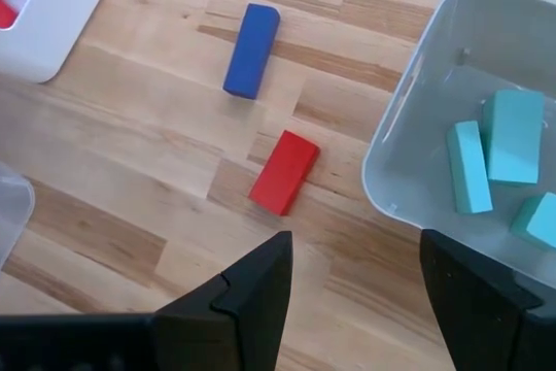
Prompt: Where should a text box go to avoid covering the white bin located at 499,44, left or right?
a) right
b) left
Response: b

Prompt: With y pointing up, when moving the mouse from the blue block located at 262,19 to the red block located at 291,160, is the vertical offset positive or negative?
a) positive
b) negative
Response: b

